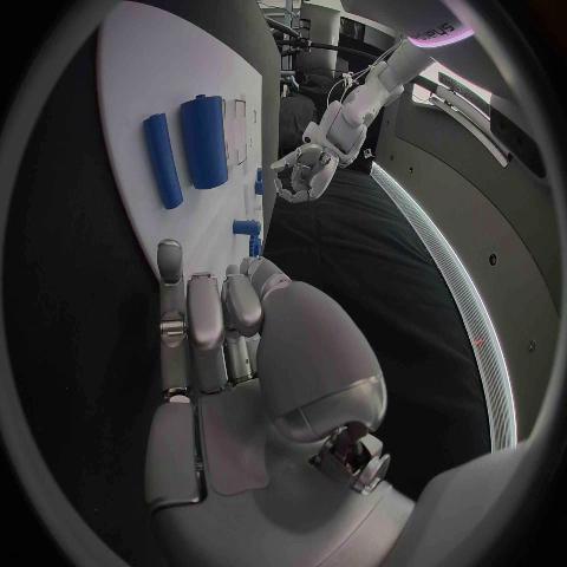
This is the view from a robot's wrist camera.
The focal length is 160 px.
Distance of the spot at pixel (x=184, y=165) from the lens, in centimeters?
11.3 centimeters

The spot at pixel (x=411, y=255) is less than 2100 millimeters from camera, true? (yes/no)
yes

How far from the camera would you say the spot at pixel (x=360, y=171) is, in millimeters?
2821 millimeters

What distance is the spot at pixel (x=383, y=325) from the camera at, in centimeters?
88.1 centimeters

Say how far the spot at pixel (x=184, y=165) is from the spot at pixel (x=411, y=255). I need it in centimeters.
181.2 centimeters

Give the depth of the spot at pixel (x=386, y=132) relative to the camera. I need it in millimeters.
1987 millimeters

